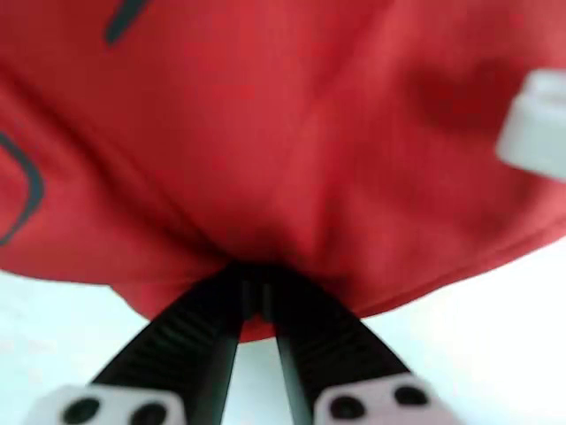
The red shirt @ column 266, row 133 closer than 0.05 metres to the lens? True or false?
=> false
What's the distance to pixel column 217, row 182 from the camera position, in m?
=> around 0.11 metres
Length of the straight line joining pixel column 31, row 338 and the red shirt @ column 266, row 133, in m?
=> around 0.13 metres
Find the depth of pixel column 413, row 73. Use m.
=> around 0.10 metres
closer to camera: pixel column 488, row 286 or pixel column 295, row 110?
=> pixel column 295, row 110
